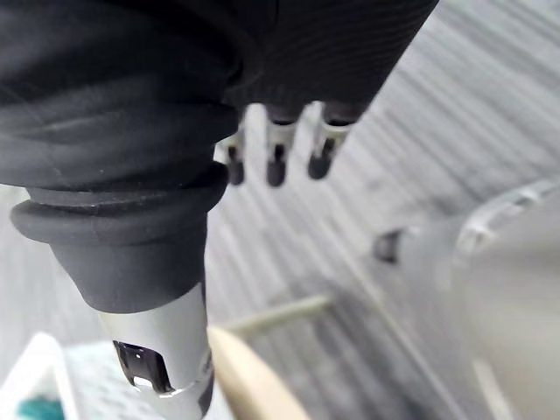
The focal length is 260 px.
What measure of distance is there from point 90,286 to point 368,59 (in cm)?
7.9

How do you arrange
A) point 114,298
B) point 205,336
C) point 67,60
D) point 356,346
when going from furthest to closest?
point 356,346 → point 205,336 → point 114,298 → point 67,60

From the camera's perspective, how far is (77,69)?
35mm

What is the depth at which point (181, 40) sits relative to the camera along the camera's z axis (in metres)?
0.04

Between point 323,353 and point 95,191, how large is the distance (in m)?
0.61

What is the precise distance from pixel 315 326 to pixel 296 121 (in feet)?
1.83

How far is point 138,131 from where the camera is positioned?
4.1cm

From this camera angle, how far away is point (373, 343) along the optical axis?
1.756 feet

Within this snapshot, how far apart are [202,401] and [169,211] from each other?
78 millimetres

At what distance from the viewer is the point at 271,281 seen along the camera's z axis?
0.64 meters

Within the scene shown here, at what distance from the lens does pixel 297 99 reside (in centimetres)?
7.3

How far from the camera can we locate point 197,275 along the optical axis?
64 millimetres

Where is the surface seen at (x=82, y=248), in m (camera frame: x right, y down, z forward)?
(-0.036, 0.005, 0.050)

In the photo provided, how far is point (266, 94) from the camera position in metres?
0.07

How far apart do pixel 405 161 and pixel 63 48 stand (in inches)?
25.39

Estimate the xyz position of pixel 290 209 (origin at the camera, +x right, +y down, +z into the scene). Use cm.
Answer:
(4.6, -2.8, 66.3)

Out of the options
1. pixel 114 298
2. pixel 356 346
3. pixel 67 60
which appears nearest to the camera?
pixel 67 60

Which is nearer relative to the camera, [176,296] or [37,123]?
[37,123]

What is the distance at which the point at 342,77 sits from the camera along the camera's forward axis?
6.4 centimetres

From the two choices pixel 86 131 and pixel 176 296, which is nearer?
pixel 86 131

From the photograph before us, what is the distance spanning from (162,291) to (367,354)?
1.910 ft

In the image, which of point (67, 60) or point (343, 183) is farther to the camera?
point (343, 183)

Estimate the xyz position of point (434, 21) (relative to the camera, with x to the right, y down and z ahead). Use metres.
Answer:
(0.389, -0.479, 0.627)
